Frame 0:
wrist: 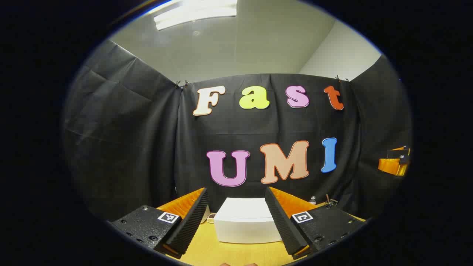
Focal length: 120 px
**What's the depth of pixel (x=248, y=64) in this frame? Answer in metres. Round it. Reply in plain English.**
The camera is separated from pixel (x=248, y=64) by 1.89 metres.

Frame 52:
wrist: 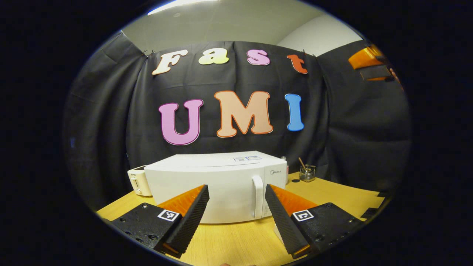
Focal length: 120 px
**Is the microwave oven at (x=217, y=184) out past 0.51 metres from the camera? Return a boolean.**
False

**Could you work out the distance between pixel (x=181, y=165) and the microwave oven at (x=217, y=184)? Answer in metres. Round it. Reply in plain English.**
The real-world distance between pixel (x=181, y=165) and the microwave oven at (x=217, y=184) is approximately 0.11 metres.

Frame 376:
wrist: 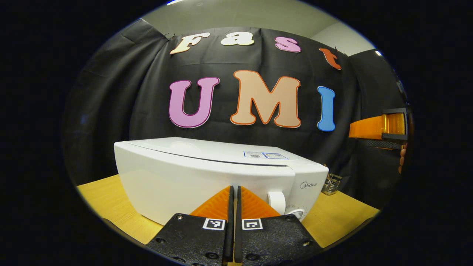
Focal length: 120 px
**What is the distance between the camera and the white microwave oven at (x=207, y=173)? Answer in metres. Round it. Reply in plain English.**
The camera's distance to the white microwave oven at (x=207, y=173) comes out to 0.14 metres.

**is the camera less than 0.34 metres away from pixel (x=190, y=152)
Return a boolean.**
True

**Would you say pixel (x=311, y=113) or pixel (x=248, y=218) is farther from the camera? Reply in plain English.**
Comparing how far pixel (x=311, y=113) and pixel (x=248, y=218) are from the camera, the farther is pixel (x=311, y=113).

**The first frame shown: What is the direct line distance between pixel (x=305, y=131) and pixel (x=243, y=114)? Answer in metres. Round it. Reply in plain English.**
Pixel (x=305, y=131) and pixel (x=243, y=114) sit about 0.47 metres from each other.

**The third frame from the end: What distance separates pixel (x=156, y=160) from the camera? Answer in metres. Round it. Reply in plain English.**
Along the camera's viewing axis, pixel (x=156, y=160) is 0.68 metres out.

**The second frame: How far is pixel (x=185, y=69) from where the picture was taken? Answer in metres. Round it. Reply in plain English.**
Pixel (x=185, y=69) is at a depth of 0.68 metres.

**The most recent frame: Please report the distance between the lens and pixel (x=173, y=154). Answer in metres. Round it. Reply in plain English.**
From the lens, pixel (x=173, y=154) is about 0.16 metres away.

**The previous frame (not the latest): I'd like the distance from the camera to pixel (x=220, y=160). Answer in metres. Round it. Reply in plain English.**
The depth at pixel (x=220, y=160) is 0.37 metres.

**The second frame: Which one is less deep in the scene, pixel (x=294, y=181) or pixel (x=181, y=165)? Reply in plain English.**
Between pixel (x=294, y=181) and pixel (x=181, y=165), the one that comes first in depth is pixel (x=181, y=165).

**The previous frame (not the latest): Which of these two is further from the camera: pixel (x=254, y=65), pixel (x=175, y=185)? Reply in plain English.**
Seen from the camera, of pixel (x=254, y=65) and pixel (x=175, y=185) the further one is pixel (x=254, y=65).

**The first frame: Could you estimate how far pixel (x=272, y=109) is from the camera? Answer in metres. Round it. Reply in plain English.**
Seen from the camera, pixel (x=272, y=109) lies at a depth of 0.81 metres.

